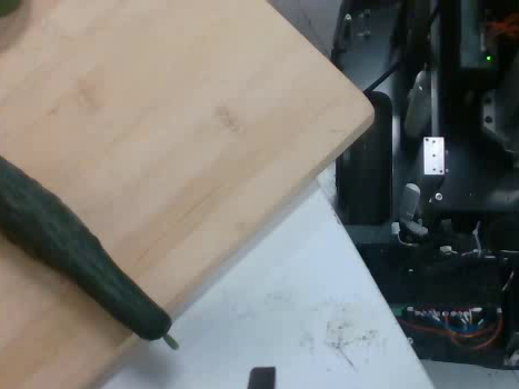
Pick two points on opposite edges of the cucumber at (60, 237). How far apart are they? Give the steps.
True size ≈ 3.2 cm
Edges: (42, 262), (77, 215)
Size in the image = sqrt((77 - 42)^2 + (262 - 215)^2) = 59 px
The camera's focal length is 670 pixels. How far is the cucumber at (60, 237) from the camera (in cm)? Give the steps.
Depth = focal length * true size / size in the image = 670 * 3.2 / 59 = 36.3 cm
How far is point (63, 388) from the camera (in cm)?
37.2
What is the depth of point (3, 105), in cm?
41.2
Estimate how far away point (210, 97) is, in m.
0.414
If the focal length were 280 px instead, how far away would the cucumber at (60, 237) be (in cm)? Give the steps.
Depth = focal length * true size / size in the image = 280 * 3.2 / 59 = 15.2 cm
